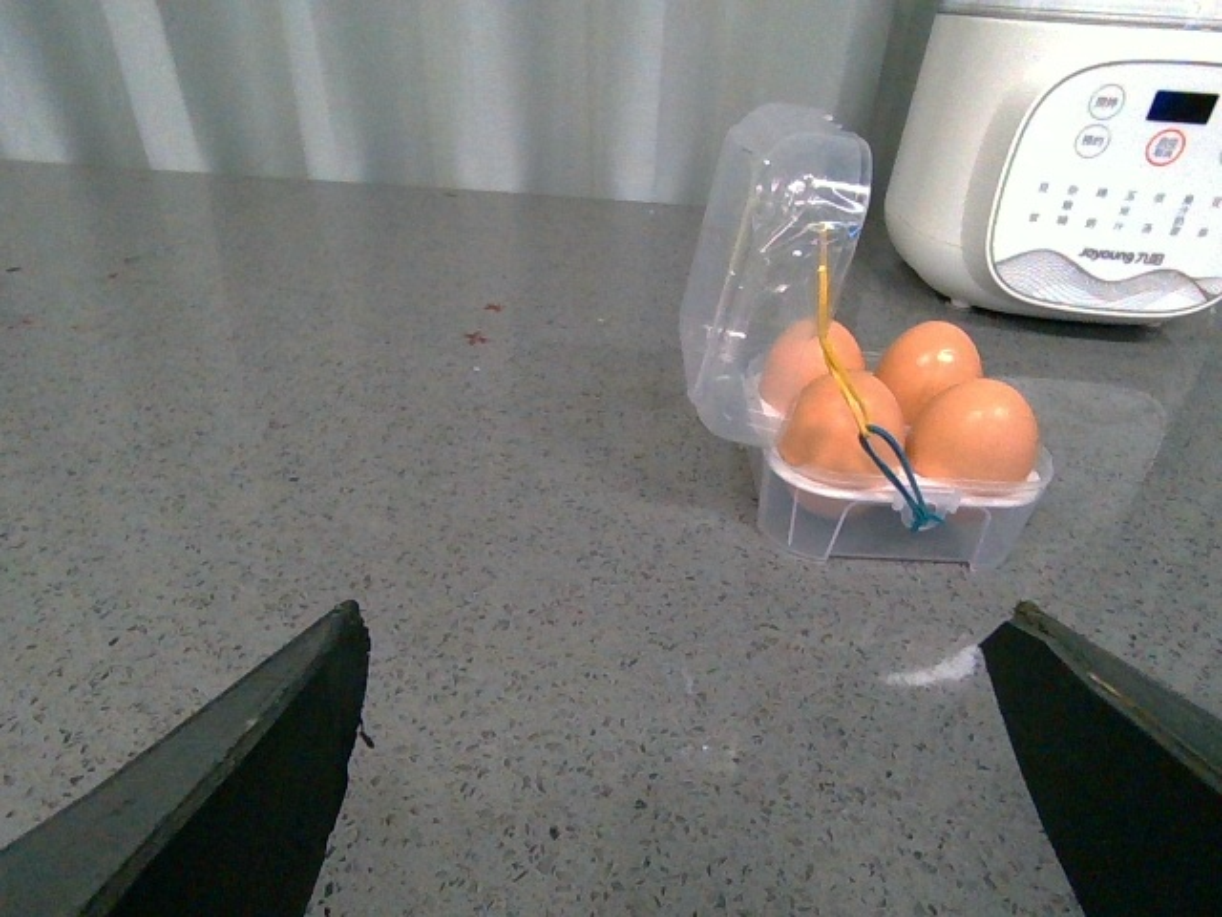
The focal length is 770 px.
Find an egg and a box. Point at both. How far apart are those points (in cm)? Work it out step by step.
Egg: pixel (974, 430), depth ≈ 24.9 cm
Box: pixel (841, 528), depth ≈ 26.2 cm
Difference in the image plane ≈ 5.2 cm
Depth difference = 26.2 - 24.9 = 1.3 cm
Straight-line distance = √(difference in the image plane² + depth difference²) = √(5.2² + 1.3²) = 5.4 cm
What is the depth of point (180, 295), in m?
0.46
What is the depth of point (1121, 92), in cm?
39.2
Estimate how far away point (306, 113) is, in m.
0.70
